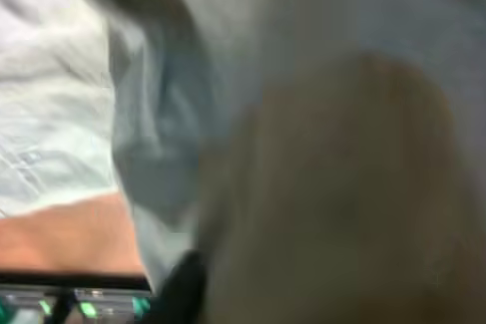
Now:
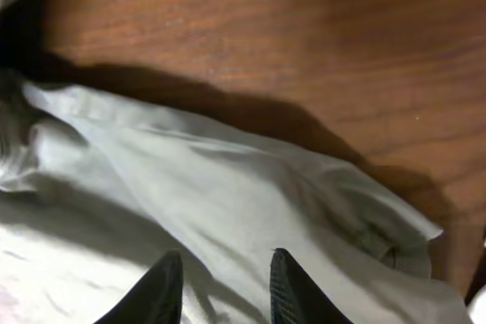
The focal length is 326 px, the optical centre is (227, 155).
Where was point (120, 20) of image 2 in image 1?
out of view
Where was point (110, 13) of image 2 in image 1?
out of view
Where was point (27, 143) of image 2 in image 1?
out of view
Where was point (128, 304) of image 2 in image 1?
on the gripper
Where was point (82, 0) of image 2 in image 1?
out of view
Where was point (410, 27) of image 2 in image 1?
out of view
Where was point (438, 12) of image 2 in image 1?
out of view
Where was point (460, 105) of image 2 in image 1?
out of view
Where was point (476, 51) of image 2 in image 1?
out of view
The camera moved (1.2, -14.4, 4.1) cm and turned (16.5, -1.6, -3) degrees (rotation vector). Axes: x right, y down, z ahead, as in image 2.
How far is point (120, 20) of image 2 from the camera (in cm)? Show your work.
In image 1: out of view, so can't triangulate
Depth ~ 17.8 cm
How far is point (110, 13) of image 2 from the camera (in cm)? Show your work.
In image 1: out of view, so can't triangulate
Depth ~ 17.7 cm
